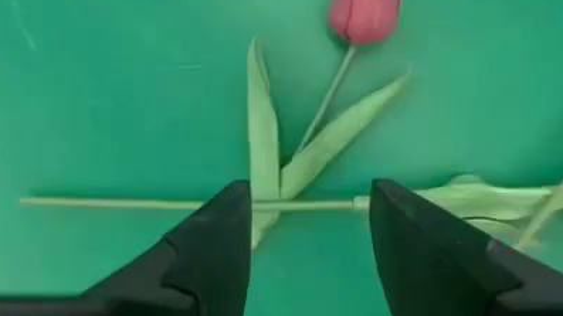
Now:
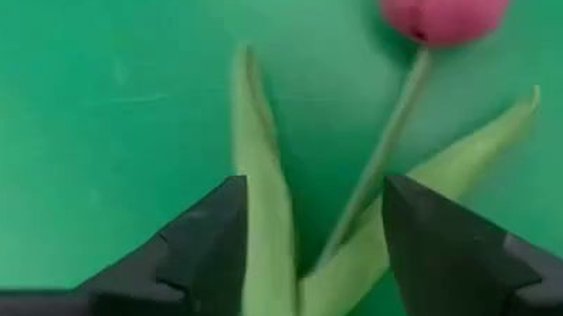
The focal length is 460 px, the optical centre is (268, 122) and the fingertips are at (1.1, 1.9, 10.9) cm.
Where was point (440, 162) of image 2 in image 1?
[358, 105]
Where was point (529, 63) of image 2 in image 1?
[408, 52]
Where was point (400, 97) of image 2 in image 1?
[339, 69]
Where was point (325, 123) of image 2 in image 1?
[297, 82]
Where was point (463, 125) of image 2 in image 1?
[371, 85]
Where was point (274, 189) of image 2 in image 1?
[269, 117]
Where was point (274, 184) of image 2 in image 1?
[269, 115]
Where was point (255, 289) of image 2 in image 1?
[257, 176]
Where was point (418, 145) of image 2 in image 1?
[347, 96]
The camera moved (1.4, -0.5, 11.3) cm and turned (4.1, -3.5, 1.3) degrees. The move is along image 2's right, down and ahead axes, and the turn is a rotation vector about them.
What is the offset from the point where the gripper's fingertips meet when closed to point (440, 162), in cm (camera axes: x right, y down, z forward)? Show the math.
Same point in image 1: (358, 105)
Lens distortion: small
Corrected for the turn = (358, 105) rotated by (-4.1, 3.5, -1.3) degrees = (388, 136)
Shift in x = 388 − 440 = -52 px
Pixels from centre = 388 − 268 = 120 px
Depth = (focal length × move right − pixels from centre × move ahead) / shift = (460 × 1.4 − 120 × 11.3) / (-52) = (644 − 1356) / (-52) = -712 / (-52) = 13.7 cm
Right of the camera = (x − centre x) × depth / focal length = (440 − 268) × 13.7 / 460 = 5.1 cm
Down from the camera = (y − centre y) × depth / focal length = (162 − 122) × 13.7 / 460 = 1.2 cm
Offset = (right, down, depth) − fingertips = (5.1, 1.2, 13.7) − (1.1, 1.9, 10.9) = (4.0, -0.7, 2.8) cm
Would closing now pinch that exact spot? no
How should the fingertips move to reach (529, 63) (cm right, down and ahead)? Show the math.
Same point in image 1: (408, 52)
Lens distortion: small
Corrected for the turn = (408, 52) rotated by (-4.1, 3.5, -1.3) degrees = (437, 81)
Shift in x = 437 − 529 = -92 px
Pixels from centre = 437 − 268 = 169 px
Depth = (focal length × move right − pixels from centre × move ahead) / shift = (460 × 1.4 − 169 × 11.3) / (-92) = (644 − 1909.7) / (-92) = -1265.7 / (-92) = 13.8 cm
Right of the camera = (x − centre x) × depth / focal length = (529 − 268) × 13.8 / 460 = 7.8 cm
Down from the camera = (y − centre y) × depth / focal length = (63 − 122) × 13.8 / 460 = -1.8 cm
Offset = (right, down, depth) − fingertips = (7.8, -1.8, 13.8) − (1.1, 1.9, 10.9) = (6.7, -3.7, 2.9) cm
Would closing now pinch that exact spot? no
